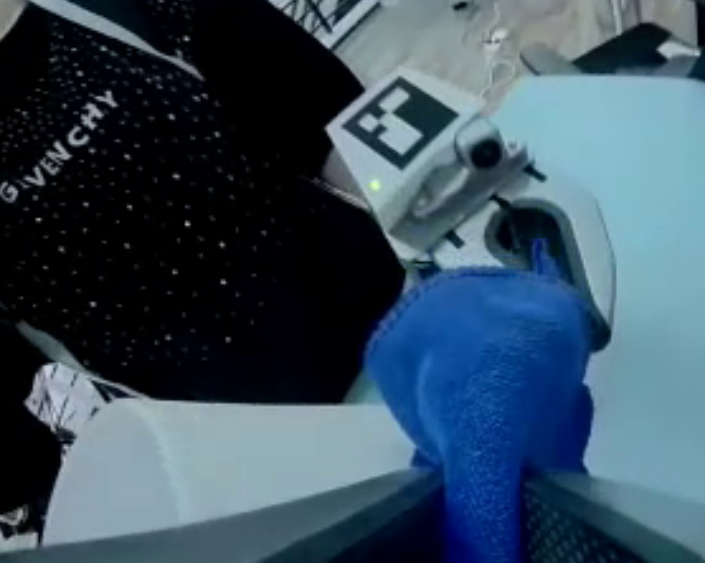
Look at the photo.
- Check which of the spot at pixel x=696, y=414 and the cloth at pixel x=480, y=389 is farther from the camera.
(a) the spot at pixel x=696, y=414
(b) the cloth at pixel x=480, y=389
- a
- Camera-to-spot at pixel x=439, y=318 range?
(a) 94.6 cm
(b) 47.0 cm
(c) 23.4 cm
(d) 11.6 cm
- d
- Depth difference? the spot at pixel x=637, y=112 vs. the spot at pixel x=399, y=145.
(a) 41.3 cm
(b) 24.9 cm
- b
